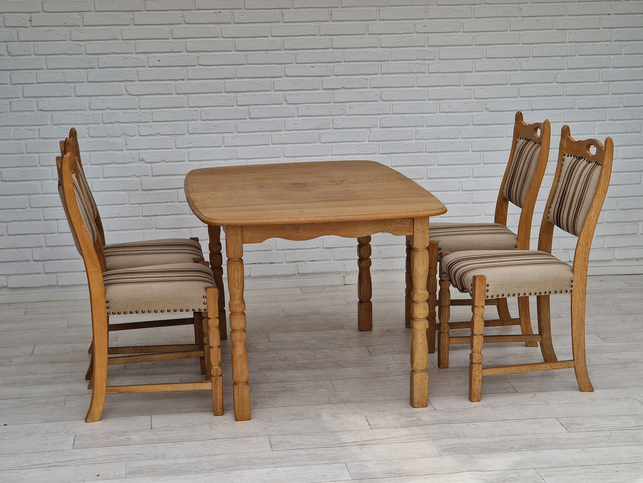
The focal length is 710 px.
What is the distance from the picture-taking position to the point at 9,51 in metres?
3.52

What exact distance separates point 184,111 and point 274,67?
523 mm

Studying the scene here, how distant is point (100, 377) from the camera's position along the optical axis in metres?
2.37

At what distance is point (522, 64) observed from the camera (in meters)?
3.83

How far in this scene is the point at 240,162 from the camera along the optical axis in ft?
12.4

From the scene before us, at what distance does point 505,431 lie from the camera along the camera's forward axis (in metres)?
2.27

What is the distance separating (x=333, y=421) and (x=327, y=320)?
1059mm

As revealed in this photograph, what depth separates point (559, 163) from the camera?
2725 mm

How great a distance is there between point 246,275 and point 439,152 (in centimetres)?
126

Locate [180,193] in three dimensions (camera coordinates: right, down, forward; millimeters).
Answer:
(-748, -254, 3756)

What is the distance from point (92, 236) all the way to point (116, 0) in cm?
165

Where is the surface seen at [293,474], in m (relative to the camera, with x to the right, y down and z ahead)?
(-0.08, 0.67, 2.03)

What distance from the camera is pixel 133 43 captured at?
360 centimetres

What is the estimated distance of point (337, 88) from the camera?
3.76 m

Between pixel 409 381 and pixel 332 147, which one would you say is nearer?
pixel 409 381

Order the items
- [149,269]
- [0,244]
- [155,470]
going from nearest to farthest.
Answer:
[155,470] < [149,269] < [0,244]

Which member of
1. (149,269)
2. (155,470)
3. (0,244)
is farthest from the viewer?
(0,244)

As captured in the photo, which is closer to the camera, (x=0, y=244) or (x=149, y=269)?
(x=149, y=269)

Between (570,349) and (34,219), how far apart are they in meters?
2.70

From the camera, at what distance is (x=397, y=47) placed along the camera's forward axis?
375 cm

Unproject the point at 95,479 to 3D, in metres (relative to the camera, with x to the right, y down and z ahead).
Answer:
(-0.65, 0.68, 2.03)

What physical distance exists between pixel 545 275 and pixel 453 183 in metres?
1.53

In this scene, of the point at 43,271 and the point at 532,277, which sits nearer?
the point at 532,277
